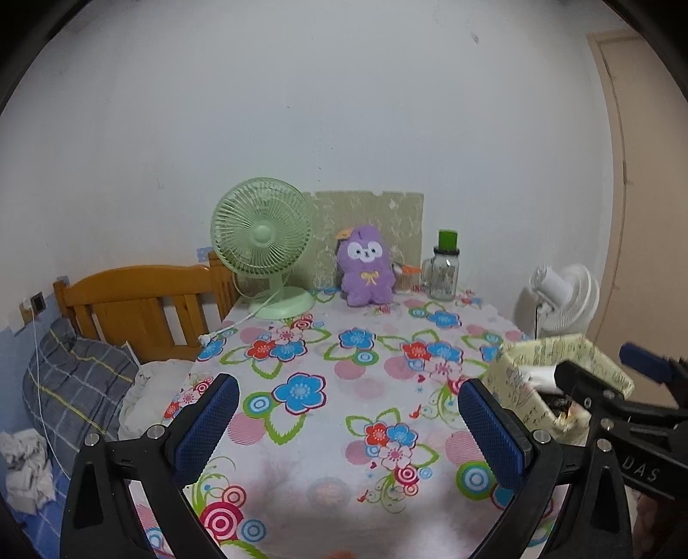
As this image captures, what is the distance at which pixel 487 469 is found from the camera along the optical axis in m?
0.239

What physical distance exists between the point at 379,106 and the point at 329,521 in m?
0.880

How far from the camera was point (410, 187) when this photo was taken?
70.7cm

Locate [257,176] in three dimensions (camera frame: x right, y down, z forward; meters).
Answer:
(-0.249, -0.348, 0.651)

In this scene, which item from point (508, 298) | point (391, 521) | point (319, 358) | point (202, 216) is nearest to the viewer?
point (391, 521)

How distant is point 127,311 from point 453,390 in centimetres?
101.4

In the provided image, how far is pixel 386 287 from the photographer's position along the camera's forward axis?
2.213 ft

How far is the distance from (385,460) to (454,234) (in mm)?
561

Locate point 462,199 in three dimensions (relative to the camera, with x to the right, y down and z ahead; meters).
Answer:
(0.362, -0.316, 0.730)

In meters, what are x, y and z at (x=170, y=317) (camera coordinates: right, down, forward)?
(-0.611, 0.059, 0.768)

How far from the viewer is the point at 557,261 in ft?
2.756

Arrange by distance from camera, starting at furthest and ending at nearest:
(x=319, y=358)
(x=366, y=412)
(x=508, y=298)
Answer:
(x=508, y=298)
(x=319, y=358)
(x=366, y=412)

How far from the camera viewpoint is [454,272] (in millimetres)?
665

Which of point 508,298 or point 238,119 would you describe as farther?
point 508,298

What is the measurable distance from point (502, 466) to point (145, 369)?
0.814m

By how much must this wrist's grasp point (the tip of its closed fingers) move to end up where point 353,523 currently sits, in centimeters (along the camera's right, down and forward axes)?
(0.7, 19.1, 6.8)

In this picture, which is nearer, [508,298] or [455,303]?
[455,303]

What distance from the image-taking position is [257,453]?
281mm

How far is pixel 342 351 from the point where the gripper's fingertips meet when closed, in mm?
369

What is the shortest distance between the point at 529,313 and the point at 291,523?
110.7 centimetres

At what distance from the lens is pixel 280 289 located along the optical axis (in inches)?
25.88

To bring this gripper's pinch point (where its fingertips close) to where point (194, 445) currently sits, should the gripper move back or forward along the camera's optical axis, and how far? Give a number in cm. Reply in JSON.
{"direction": "back", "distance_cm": 6.2}

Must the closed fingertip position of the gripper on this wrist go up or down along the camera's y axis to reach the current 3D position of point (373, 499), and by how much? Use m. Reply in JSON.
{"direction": "down", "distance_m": 0.178}

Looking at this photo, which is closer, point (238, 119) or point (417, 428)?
point (417, 428)

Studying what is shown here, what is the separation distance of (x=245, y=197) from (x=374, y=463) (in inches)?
19.72

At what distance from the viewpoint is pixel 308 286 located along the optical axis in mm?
798

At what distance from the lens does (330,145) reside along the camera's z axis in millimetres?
640
